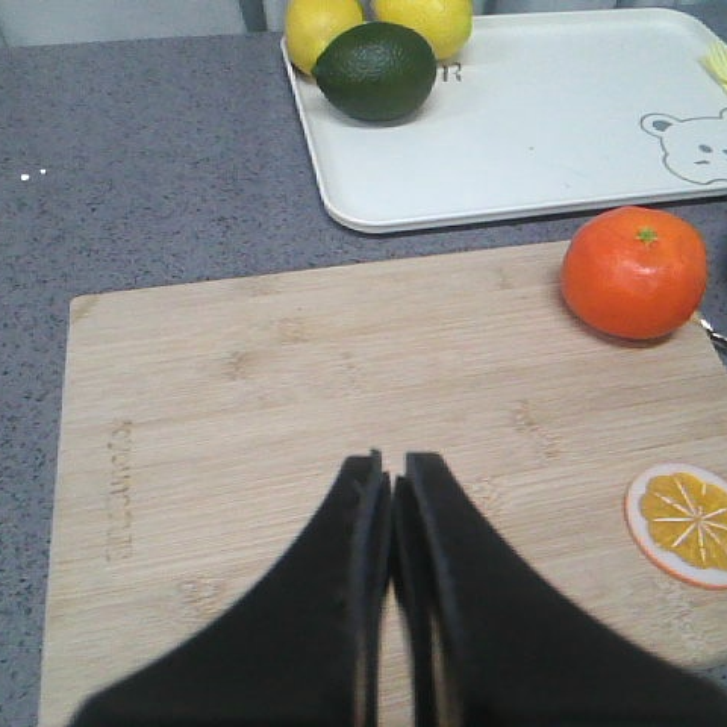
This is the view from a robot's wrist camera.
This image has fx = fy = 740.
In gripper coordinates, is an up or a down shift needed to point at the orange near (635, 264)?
Down
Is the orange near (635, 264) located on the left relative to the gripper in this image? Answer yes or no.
No
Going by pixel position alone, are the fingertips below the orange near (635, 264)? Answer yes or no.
Yes
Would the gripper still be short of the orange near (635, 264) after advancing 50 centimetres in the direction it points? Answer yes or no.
No
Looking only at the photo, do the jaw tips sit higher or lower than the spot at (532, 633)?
Higher
